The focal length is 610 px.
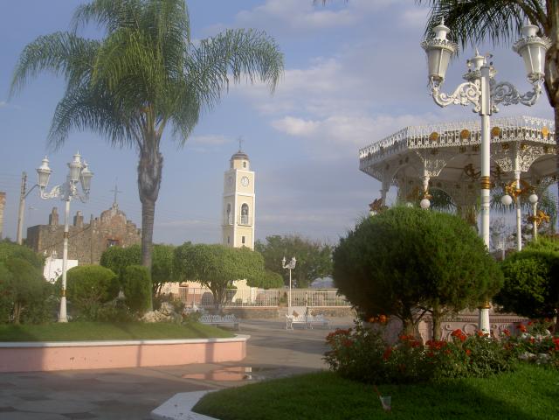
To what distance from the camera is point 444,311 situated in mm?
8156

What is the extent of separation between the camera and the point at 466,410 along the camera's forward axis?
6.04 m

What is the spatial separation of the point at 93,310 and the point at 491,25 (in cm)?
1040

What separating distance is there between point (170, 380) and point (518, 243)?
11344mm

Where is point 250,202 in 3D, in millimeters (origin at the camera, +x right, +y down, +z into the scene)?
(-2806, -712, 58375)

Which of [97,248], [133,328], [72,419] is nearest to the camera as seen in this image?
[72,419]

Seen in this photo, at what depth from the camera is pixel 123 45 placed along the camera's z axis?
13953 mm

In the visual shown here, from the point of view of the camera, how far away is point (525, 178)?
24062mm

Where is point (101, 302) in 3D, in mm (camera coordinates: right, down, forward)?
(-4909, 2545, 16812)

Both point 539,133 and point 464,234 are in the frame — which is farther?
point 539,133

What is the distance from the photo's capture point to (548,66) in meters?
9.07

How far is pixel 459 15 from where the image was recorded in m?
10.7

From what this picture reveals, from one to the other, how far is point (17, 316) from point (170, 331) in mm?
3303

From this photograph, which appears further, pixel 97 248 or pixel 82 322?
pixel 97 248

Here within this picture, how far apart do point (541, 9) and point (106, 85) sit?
957 cm

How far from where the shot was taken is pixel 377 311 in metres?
8.26

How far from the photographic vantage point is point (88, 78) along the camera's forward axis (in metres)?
14.9

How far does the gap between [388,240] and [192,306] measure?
27101mm

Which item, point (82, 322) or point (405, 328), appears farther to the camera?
point (82, 322)

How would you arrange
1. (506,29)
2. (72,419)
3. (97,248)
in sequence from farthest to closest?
(97,248) > (506,29) > (72,419)

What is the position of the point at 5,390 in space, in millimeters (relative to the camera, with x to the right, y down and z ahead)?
(-4269, 2812, 9492)

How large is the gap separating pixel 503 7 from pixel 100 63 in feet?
27.3

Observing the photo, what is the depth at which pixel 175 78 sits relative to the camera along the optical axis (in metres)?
14.8
